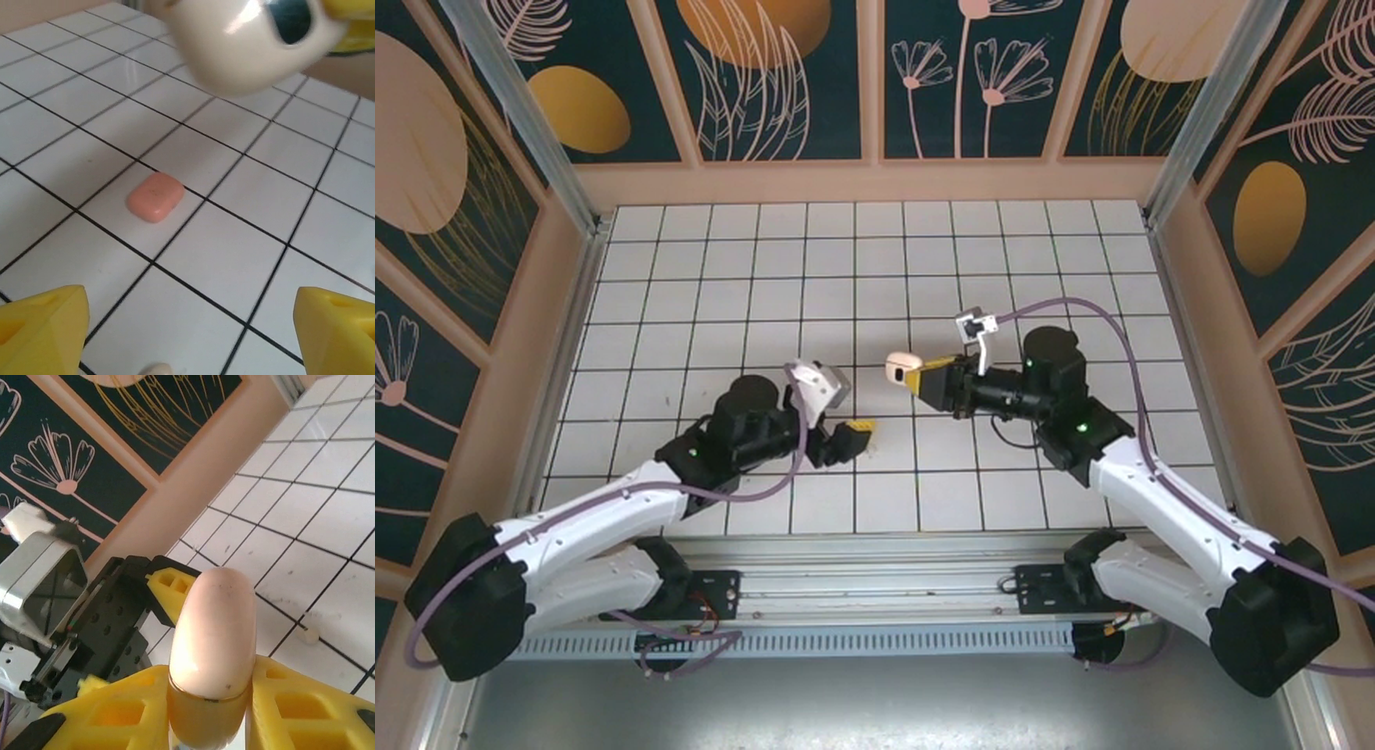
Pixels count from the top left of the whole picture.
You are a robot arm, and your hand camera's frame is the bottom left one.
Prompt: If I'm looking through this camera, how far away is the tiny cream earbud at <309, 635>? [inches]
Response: 13.4in

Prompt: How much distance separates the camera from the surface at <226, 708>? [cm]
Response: 7.7cm

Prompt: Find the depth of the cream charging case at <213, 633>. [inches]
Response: 3.1in

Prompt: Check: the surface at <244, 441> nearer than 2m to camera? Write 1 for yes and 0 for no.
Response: 1

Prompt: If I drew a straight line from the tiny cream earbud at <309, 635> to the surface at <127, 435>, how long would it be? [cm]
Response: 56.8cm

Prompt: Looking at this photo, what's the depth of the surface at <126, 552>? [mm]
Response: 763mm

